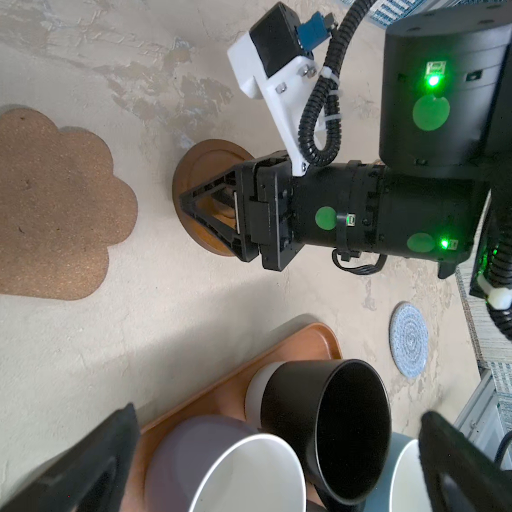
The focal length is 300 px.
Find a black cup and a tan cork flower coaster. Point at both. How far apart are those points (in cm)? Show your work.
Black cup: pixel (315, 389), depth ≈ 21.0 cm
Tan cork flower coaster: pixel (31, 195), depth ≈ 20.3 cm
Difference across the image ≈ 23.2 cm
Depth difference = 21.0 − 20.3 = 0.7 cm
Total distance = √(difference across the image² + depth difference²) = √(23.2² + 0.7²) = 23.2 cm
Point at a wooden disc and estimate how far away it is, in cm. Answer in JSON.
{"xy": [215, 154], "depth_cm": 29.2}
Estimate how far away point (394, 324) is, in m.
0.448
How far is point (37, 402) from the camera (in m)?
0.192
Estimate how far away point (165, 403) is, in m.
0.239
